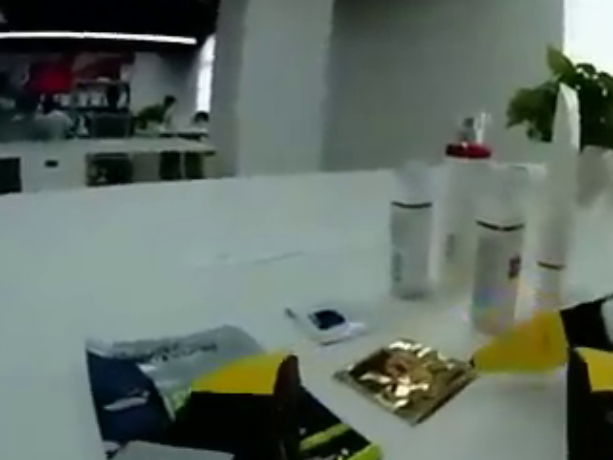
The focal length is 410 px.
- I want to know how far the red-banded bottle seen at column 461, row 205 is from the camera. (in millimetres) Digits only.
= 370
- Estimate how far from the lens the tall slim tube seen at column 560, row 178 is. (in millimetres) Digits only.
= 286
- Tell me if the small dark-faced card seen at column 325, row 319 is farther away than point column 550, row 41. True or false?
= False.
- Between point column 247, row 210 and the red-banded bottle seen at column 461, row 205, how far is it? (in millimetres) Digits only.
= 396
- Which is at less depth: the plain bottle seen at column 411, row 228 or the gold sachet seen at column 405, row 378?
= gold sachet
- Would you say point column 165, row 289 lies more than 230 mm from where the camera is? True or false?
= True.
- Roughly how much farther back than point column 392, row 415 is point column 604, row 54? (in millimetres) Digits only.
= 1457
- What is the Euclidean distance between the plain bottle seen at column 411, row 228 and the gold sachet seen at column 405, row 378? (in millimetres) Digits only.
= 142
